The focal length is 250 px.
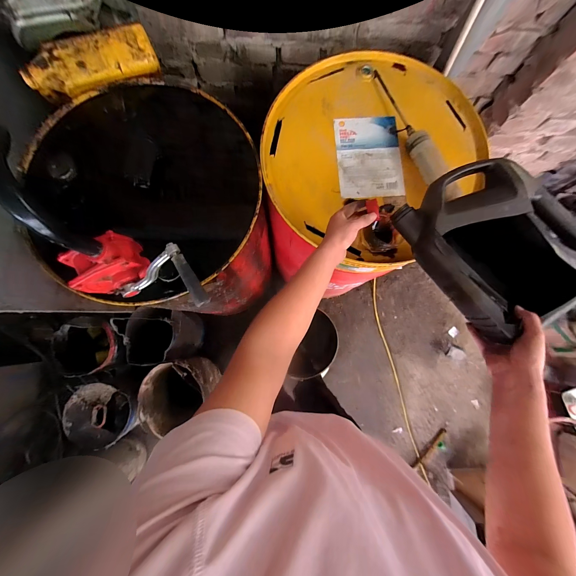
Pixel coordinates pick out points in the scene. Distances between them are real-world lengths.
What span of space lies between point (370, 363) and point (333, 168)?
1104 millimetres

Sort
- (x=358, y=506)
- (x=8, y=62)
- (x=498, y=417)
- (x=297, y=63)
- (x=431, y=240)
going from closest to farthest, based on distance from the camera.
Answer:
(x=358, y=506) < (x=498, y=417) < (x=431, y=240) < (x=8, y=62) < (x=297, y=63)

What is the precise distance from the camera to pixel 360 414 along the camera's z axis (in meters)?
1.347

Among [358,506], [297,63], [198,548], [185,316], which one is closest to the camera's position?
[198,548]

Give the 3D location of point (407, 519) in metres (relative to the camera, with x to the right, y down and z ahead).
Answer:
(0.106, 0.206, 0.226)

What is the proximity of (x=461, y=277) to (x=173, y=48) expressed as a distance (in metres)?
0.955

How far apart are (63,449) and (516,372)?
1778mm

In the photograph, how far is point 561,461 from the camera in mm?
1241

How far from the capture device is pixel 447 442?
132.5 centimetres

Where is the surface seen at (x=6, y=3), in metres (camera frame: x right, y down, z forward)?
(-0.499, -0.505, 0.450)

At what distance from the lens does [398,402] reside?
4.432ft

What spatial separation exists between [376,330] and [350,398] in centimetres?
39.2

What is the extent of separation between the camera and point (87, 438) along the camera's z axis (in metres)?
1.001

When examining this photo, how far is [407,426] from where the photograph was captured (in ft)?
4.370

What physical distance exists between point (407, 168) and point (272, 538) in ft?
2.341

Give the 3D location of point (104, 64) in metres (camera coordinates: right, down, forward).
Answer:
(-0.415, -0.506, 0.574)

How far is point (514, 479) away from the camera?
32.3cm

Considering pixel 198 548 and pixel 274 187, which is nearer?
pixel 198 548

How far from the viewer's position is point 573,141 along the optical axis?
32.56 inches

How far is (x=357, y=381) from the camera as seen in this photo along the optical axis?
138.3cm

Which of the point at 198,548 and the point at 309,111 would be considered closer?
the point at 198,548

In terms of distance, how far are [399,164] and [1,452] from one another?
1902 mm
